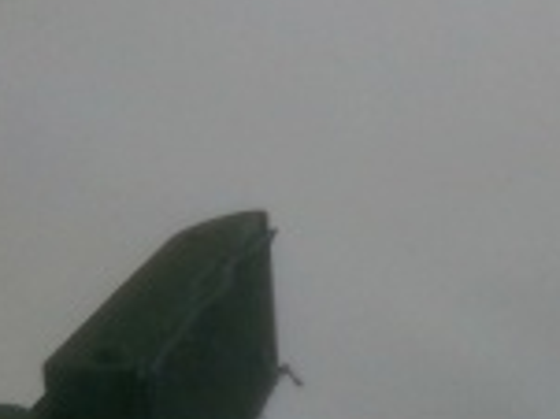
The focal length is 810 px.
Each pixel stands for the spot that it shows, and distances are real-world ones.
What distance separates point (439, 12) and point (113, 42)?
0.400 feet

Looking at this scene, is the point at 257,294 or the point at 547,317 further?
the point at 547,317

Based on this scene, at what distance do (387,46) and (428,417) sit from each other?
0.505ft

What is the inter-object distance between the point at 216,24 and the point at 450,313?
171mm

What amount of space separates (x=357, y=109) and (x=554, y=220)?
8.0cm

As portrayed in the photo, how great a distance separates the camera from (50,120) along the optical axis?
0.949ft

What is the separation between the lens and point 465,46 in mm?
277

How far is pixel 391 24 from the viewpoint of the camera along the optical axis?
0.297 metres

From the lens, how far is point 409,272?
20.5cm

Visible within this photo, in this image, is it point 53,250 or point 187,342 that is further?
point 53,250

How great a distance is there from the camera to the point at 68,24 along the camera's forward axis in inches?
13.32

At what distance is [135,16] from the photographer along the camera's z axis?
0.335 metres

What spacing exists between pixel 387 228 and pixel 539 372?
0.204ft

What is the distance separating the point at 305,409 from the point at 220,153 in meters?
0.101

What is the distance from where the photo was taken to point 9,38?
337 millimetres

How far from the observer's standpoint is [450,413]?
0.172 m

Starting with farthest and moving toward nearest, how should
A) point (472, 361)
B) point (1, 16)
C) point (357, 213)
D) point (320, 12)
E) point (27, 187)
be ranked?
point (1, 16), point (320, 12), point (27, 187), point (357, 213), point (472, 361)

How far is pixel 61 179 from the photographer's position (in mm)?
264

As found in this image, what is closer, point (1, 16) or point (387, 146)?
point (387, 146)

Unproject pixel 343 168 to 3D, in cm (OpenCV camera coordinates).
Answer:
(1.9, -1.2, 24.0)

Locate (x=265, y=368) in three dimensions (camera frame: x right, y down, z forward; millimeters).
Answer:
(-1, 19, 96)

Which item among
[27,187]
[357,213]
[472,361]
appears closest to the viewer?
[472,361]

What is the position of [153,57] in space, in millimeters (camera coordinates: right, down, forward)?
(-43, -55, 308)
